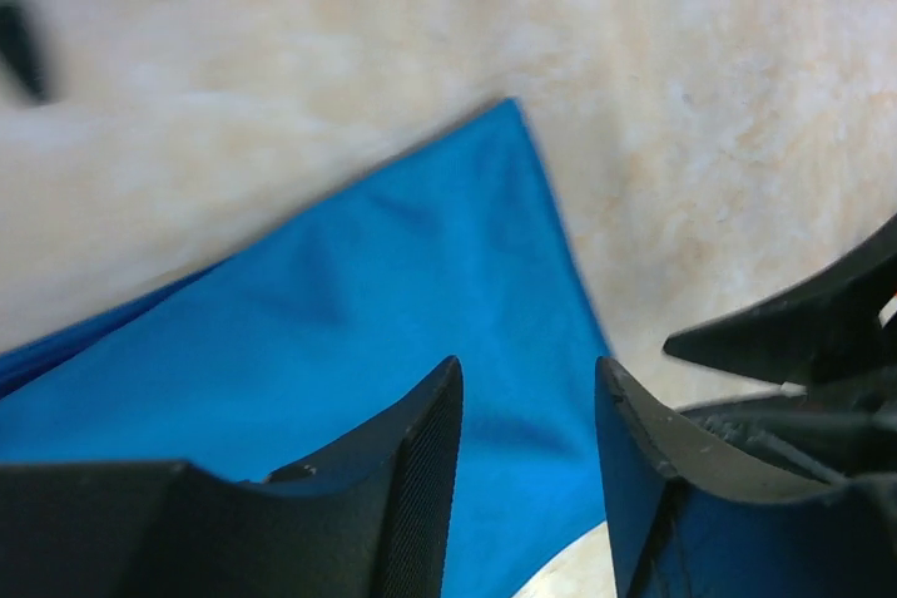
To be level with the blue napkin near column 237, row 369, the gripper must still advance 3 cm.
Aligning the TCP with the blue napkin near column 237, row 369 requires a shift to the left.
